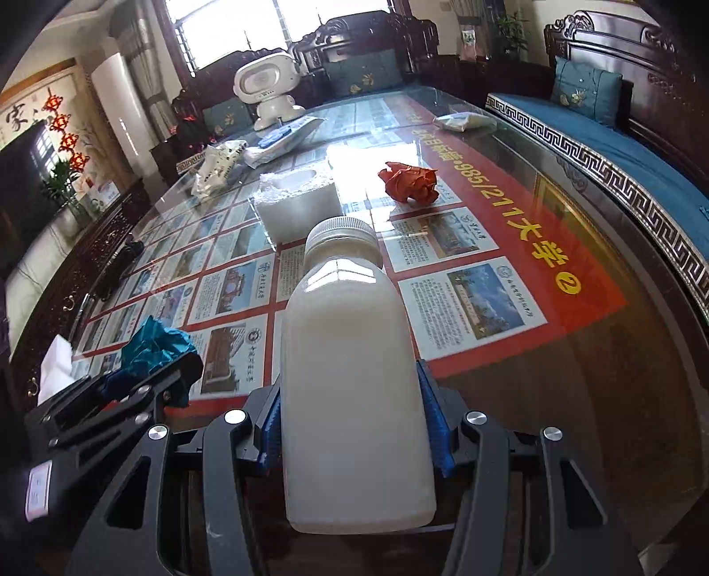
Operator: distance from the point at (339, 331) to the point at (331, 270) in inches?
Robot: ~1.2 inches
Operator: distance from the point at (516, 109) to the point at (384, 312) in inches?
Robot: ~52.2 inches
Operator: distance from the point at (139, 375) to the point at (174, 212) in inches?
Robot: ~20.4 inches
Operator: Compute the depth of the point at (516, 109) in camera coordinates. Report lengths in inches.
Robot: ~32.6 inches
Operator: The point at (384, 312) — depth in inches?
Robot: ~3.7 inches
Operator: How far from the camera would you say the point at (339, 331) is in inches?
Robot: ~3.5 inches
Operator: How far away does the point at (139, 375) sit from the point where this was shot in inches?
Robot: ~4.7 inches
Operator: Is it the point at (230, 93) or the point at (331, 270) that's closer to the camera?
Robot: the point at (331, 270)
